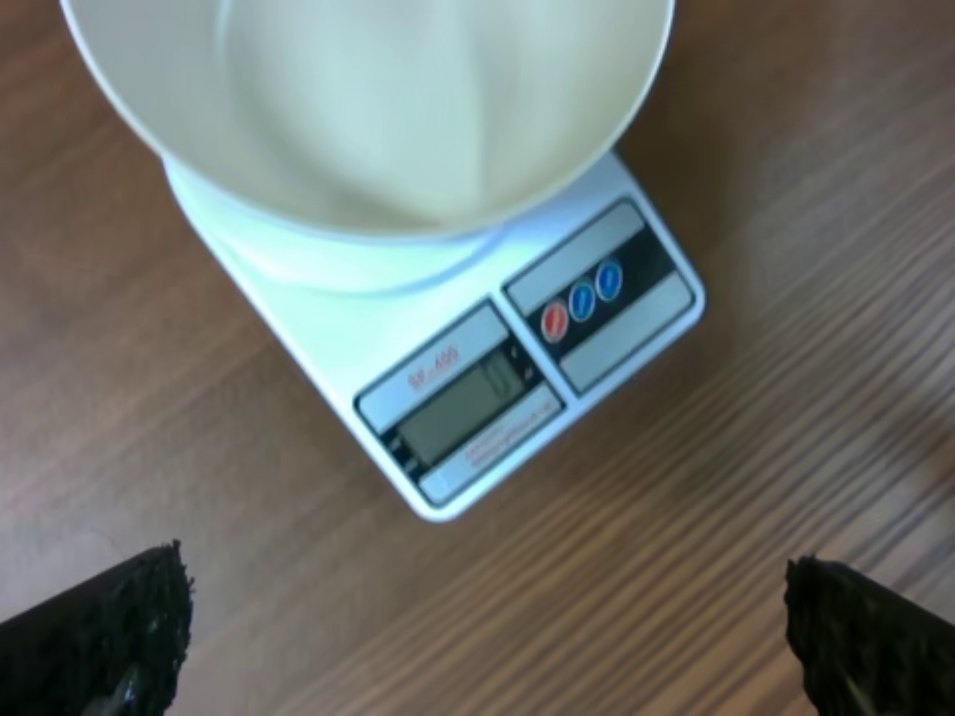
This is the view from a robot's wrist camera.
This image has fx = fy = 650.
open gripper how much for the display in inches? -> 0.8 inches
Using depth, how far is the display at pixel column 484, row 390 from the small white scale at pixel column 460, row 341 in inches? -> Somewhere around 0.9 inches.
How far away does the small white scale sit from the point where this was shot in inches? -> Close to 9.9 inches.
